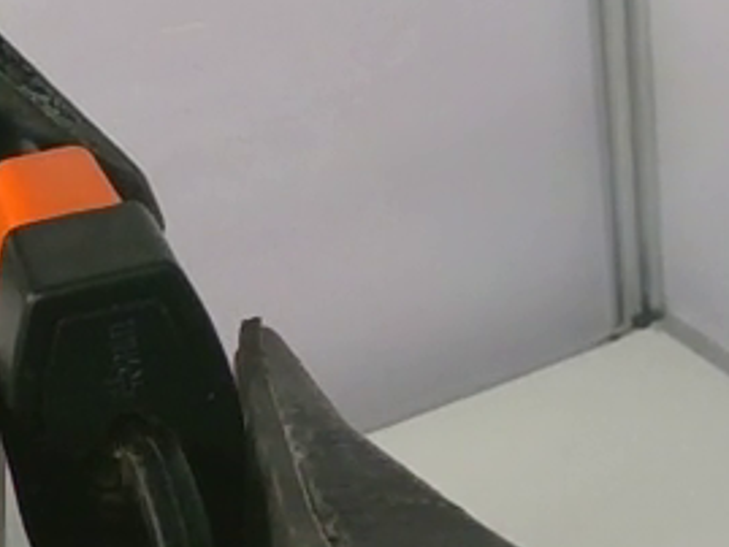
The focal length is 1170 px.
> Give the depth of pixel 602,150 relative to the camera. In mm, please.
Approximately 985 mm.
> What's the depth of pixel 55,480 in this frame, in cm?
Approximately 12.0 cm.
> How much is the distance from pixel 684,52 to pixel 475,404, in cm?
Approximately 29.9 cm.
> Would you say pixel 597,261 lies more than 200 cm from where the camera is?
No.
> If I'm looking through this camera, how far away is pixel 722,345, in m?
Approximately 0.959 m.
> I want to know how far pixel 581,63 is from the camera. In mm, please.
Approximately 943 mm.
